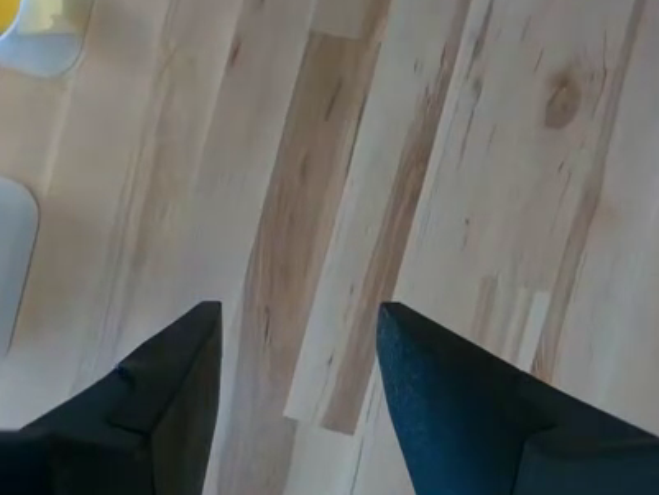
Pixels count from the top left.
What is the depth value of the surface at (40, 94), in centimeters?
I'd say 31.2 cm.

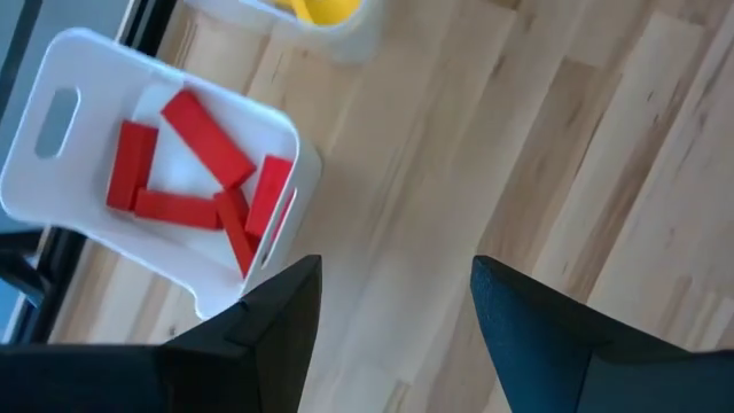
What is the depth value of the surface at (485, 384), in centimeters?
I'd say 28.7 cm.

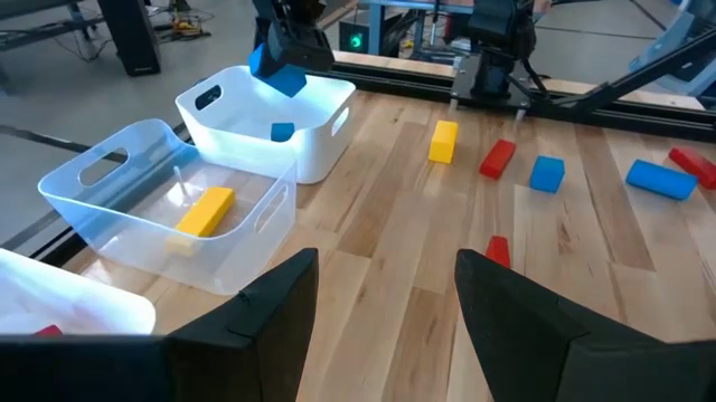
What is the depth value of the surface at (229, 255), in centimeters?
I'd say 28.0 cm.

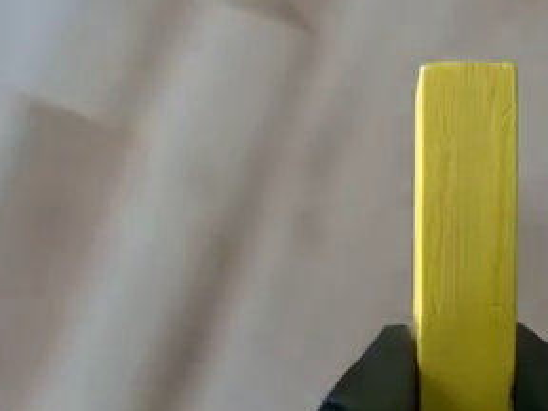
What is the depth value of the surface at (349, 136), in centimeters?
I'd say 19.2 cm.

